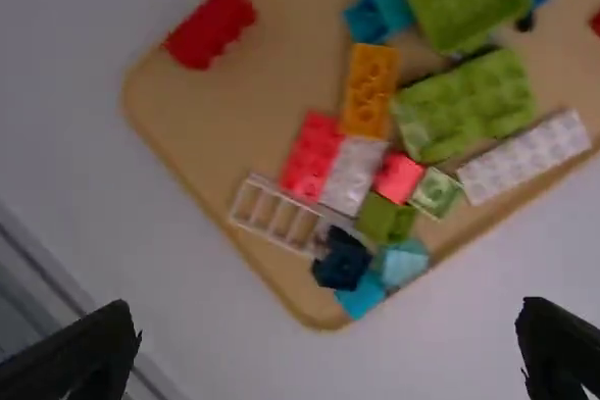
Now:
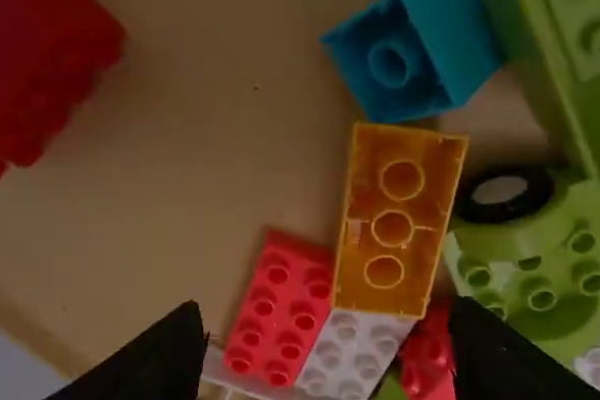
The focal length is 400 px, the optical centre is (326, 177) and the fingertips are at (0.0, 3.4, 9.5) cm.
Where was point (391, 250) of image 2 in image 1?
[369, 104]
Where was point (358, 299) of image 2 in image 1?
[354, 130]
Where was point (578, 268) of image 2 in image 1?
[451, 115]
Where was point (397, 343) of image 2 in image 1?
[373, 170]
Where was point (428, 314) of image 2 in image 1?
[388, 152]
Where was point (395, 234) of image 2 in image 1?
[371, 96]
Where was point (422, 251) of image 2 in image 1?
[382, 106]
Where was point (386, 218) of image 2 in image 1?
[367, 89]
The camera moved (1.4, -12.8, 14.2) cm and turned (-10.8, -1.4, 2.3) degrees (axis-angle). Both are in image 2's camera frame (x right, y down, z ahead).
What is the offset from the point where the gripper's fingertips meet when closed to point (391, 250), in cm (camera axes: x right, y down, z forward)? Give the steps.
In image 1: (369, 104)
Lens distortion: small
Without the rotation = (369, 104) rotated by (10.8, 1.4, -2.3) degrees = (377, 20)
Parallax in y = 20 − 250 = -230 px
Pixels from centre = 20 − 177 = -157 px
Depth = (focal length × move down − pixels from centre × move ahead) ÷ parallax = (400 × (-12.8) − (-157) × 14.2) ÷ (-230) = (-5120 − (-2229.4)) ÷ (-230) = -2890.6 ÷ (-230) = 12.6 cm
Right of the camera = (x − centre x) × depth ÷ focal length = (391 − 326) × 12.6 ÷ 400 = 2.0 cm
Down from the camera = (y − centre y) × depth ÷ focal length = (250 − 177) × 12.6 ÷ 400 = 2.3 cm
Offset = (right, down, depth) − fingertips = (2.0, 2.3, 12.6) − (0.0, 3.4, 9.5) = (2.0, -1.1, 3.1) cm
Between the fingers? no
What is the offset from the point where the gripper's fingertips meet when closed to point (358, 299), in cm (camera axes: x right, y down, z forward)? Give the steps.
In image 1: (354, 130)
Lens distortion: small
Without the rotation = (354, 130) rotated by (10.8, 1.4, -2.3) degrees = (362, 49)
Parallax in y = 49 − 299 = -250 px
Pixels from centre = 49 − 177 = -128 px
Depth = (focal length × move down − pixels from centre × move ahead) ÷ parallax = (400 × (-12.8) − (-128) × 14.2) ÷ (-250) = (-5120 − (-1817.6)) ÷ (-250) = -3302.4 ÷ (-250) = 13.2 cm
Right of the camera = (x − centre x) × depth ÷ focal length = (358 − 326) × 13.2 ÷ 400 = 1.1 cm
Down from the camera = (y − centre y) × depth ÷ focal length = (299 − 177) × 13.2 ÷ 400 = 4.0 cm
Offset = (right, down, depth) − fingertips = (1.1, 4.0, 13.2) − (0.0, 3.4, 9.5) = (1.1, 0.6, 3.7) cm
Between the fingers? no
